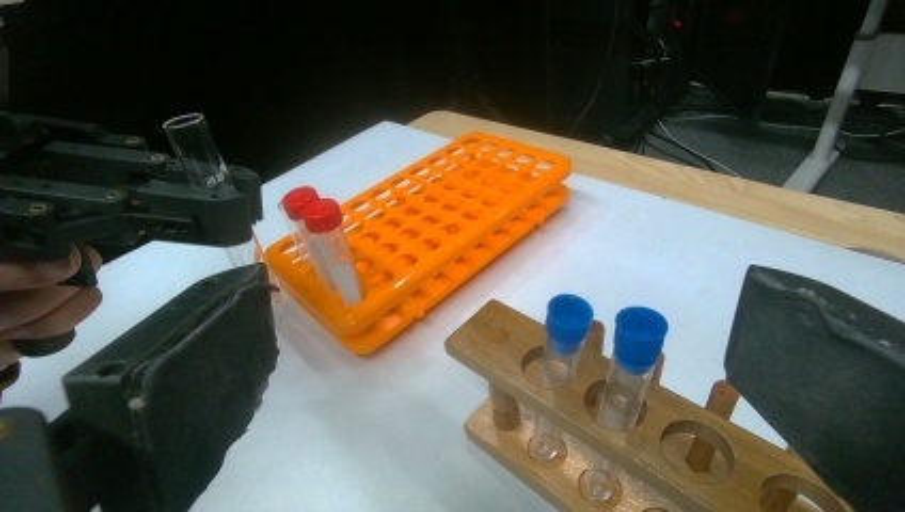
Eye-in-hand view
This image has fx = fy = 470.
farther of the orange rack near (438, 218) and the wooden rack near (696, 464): orange rack
